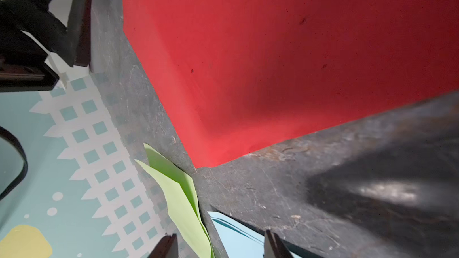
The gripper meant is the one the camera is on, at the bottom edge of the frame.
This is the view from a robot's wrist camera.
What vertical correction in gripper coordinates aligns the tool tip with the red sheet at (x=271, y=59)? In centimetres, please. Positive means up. 8
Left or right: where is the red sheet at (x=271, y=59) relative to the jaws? right
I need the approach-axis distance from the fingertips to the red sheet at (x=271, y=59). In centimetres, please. 2
